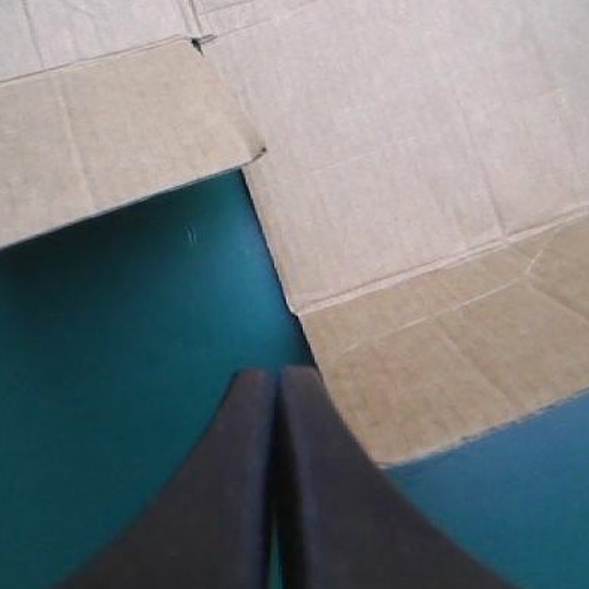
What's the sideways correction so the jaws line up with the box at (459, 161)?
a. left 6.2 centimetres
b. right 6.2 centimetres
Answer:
b
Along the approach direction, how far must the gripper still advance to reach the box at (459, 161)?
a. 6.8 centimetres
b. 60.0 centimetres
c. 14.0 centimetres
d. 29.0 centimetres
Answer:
c
